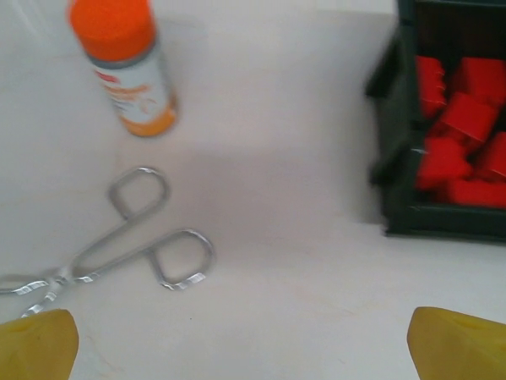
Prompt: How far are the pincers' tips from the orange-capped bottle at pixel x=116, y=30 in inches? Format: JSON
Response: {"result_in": 7.4}

